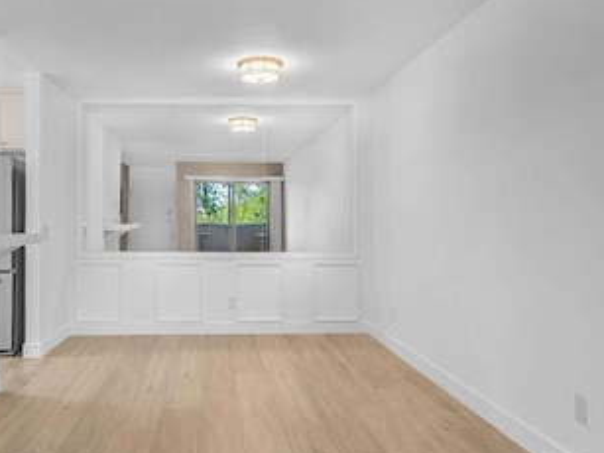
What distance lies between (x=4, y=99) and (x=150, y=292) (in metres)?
2.32

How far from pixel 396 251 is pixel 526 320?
1968 millimetres

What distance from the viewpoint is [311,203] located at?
19.1ft

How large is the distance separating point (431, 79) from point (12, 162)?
3.47m

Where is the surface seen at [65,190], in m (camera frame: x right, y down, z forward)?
(-2.31, -0.35, 5.06)

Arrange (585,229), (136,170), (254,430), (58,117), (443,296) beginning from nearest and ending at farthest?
(585,229) → (254,430) → (443,296) → (58,117) → (136,170)

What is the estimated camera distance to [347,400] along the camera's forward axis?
359 cm

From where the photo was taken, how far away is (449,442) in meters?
2.99

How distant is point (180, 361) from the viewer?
4.45 m

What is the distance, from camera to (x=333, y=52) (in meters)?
4.12

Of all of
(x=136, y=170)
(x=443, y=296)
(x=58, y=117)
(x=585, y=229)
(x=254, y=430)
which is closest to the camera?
(x=585, y=229)

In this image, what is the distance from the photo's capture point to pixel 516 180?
3.05 metres

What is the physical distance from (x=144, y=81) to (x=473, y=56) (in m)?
2.74

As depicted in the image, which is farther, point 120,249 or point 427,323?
point 120,249

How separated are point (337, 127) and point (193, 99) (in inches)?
60.2

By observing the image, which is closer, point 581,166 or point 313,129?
point 581,166

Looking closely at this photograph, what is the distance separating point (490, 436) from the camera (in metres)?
3.11

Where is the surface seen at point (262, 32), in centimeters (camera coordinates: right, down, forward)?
(-28, -128, 362)

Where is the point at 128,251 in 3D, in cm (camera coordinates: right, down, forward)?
(-184, 26, 555)

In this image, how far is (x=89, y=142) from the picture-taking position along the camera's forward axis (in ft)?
17.8

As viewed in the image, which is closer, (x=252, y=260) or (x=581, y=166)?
(x=581, y=166)

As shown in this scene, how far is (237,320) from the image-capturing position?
5.63 meters

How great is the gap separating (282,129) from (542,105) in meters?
3.29
